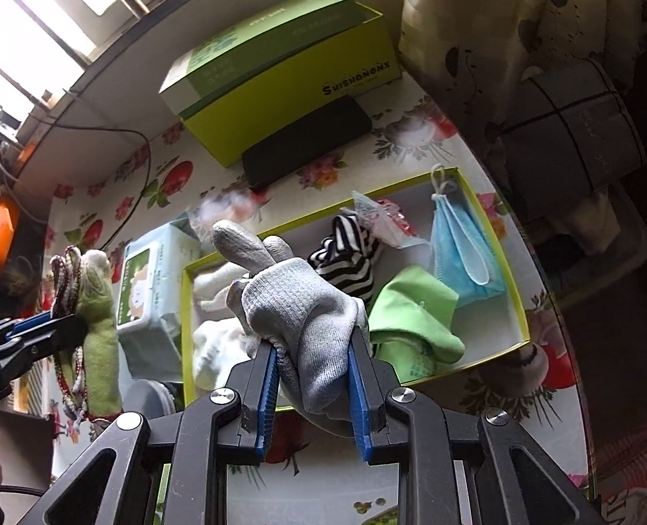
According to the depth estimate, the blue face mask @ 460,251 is 8 inches from the camera.
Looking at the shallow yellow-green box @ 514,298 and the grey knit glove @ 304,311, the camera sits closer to the grey knit glove.
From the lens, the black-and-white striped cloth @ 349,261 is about 9 inches away.
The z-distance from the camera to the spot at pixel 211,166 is 16 inches.
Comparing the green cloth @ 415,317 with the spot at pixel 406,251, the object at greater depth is the spot at pixel 406,251.
